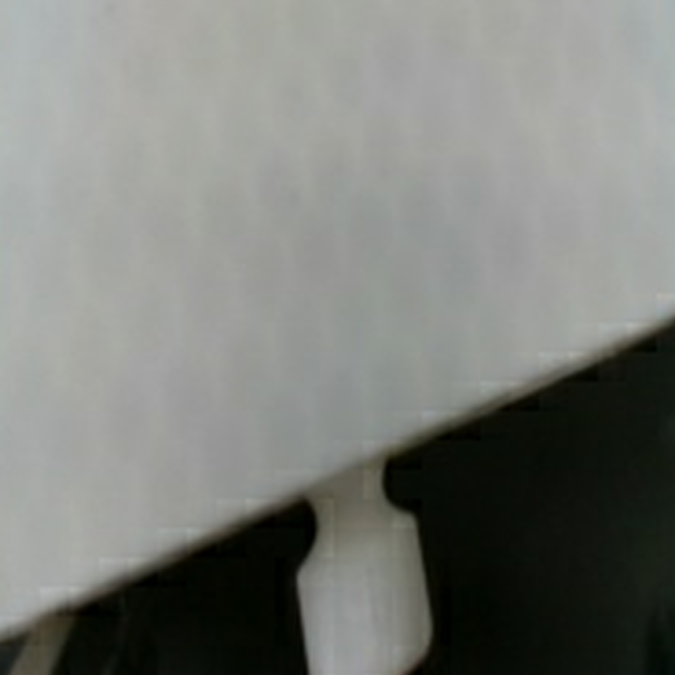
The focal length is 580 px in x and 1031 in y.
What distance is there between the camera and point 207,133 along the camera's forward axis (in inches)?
2.72

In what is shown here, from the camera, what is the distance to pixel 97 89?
69 millimetres

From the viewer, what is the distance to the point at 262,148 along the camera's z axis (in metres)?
0.07

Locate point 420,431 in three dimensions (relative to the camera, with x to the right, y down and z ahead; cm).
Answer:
(1.0, 0.6, 6.7)

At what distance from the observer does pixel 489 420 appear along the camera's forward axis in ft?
0.36

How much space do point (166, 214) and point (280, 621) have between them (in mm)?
54

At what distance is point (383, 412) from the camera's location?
0.07m

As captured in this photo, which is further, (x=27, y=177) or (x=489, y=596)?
(x=489, y=596)

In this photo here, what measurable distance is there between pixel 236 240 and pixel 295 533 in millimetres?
48

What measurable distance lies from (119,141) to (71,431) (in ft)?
0.06

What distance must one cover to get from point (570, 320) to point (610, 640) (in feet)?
0.18

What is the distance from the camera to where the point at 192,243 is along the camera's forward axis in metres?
0.07

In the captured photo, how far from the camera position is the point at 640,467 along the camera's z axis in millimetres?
109

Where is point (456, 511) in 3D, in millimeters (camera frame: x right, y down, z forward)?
(22, 19, 108)

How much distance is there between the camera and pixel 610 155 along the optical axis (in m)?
0.07

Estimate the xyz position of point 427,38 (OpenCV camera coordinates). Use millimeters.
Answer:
(11, -21, 71)

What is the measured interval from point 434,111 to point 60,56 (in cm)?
4.4

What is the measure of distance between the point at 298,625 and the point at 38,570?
5.0 cm

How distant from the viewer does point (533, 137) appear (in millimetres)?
70

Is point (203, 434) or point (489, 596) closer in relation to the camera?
point (203, 434)
